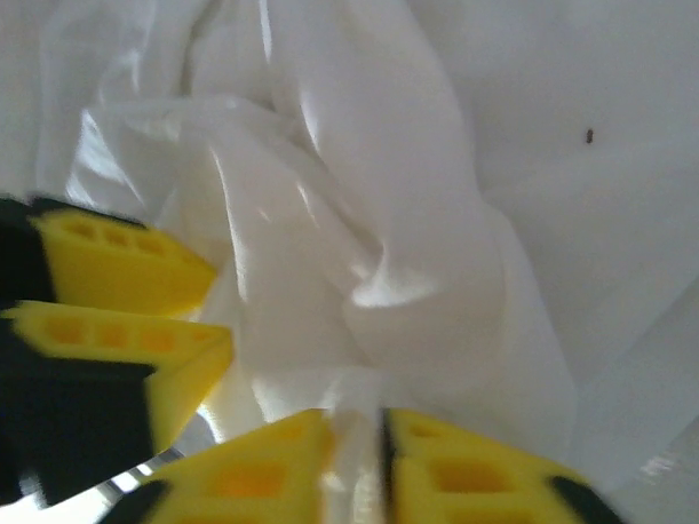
- What depth does the camera see the point at x=561, y=397 at in m?
= 0.129
- Tell me how far into the scene the point at x=346, y=198 sits, measured from the camera. I need it in m.
= 0.148
- Tell me if the point at x=586, y=262 is beyond 0.06 m from the camera. Yes or no?
= Yes
- Pick the nearer of the point at x=171, y=502 and the point at x=229, y=156.
= point at x=171, y=502
- What is the distance between the point at x=171, y=502 and the point at x=208, y=379, measured point to point in m?
= 0.086
- Length of the straight line joining the point at x=229, y=156 and the point at x=101, y=180 in m?
= 0.102
